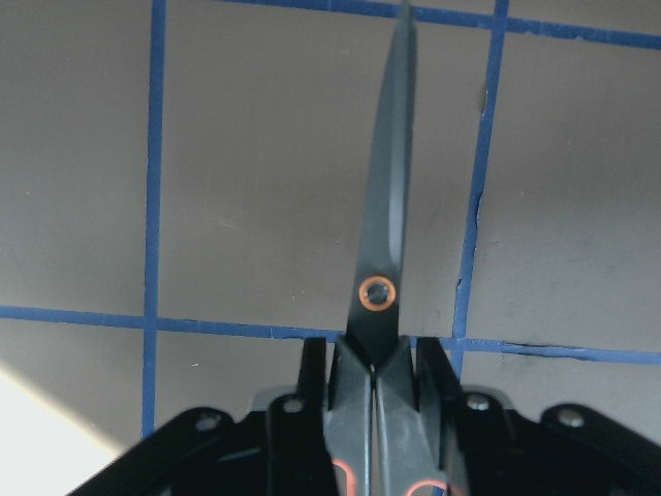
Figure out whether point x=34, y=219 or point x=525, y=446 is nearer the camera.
point x=525, y=446

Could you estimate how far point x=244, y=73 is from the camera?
13.5 inches

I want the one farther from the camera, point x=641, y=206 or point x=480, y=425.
point x=641, y=206

